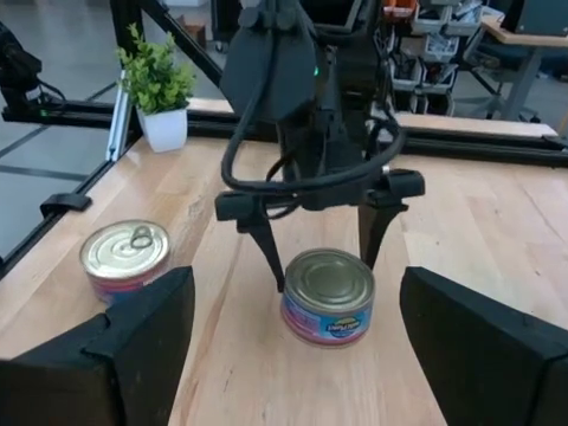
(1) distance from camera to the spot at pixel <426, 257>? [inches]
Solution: 16.9 in
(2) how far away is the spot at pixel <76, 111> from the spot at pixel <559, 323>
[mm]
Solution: 780 mm
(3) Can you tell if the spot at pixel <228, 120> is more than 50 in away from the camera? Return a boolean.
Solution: false
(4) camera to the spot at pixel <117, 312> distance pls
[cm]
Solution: 7.3 cm
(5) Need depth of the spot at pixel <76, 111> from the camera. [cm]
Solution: 69.5 cm
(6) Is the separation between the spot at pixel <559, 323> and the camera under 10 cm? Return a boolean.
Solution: false
